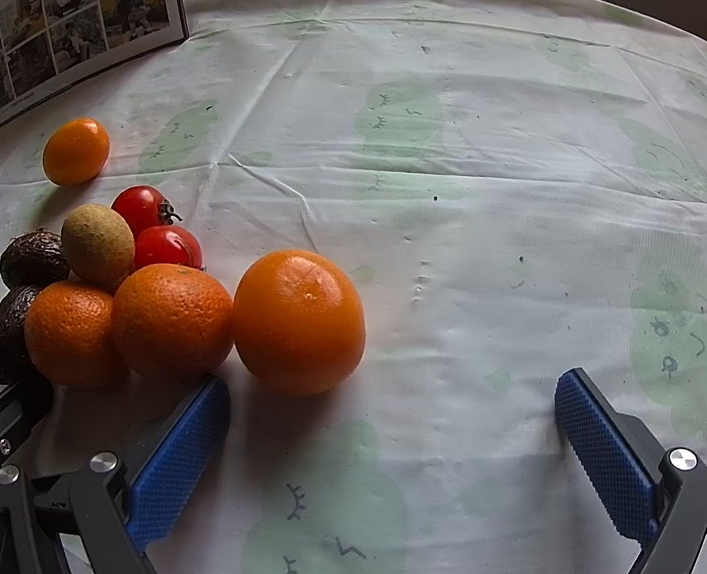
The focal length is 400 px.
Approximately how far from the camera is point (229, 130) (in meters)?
0.197

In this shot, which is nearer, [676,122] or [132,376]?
[132,376]

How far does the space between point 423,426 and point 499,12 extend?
0.344 m

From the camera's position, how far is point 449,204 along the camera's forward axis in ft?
0.508

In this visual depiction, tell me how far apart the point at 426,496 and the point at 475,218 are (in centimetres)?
10.3

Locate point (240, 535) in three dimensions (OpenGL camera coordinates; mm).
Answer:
(-34, -72, -97)

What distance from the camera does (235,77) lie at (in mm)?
235

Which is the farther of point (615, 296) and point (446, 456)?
point (615, 296)

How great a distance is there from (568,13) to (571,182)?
0.274m

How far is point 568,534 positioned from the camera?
8.6cm

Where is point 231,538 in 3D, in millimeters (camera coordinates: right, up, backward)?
(-37, -73, -96)

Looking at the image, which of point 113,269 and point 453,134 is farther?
point 453,134

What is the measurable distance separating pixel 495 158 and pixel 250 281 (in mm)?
125

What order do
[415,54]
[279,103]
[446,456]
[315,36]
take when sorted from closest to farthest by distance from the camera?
[446,456]
[279,103]
[415,54]
[315,36]

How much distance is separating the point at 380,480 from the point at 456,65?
23.4 cm

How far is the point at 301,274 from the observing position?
4.14 inches

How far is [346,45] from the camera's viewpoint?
0.805ft

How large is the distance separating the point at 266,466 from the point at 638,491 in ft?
0.315

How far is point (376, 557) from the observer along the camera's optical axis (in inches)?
3.56

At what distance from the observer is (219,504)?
0.102 metres

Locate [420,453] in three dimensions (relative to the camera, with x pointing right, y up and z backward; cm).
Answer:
(1.8, -4.7, -10.5)

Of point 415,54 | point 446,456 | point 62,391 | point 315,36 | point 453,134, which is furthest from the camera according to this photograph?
point 315,36

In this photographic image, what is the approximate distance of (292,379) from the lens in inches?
4.00
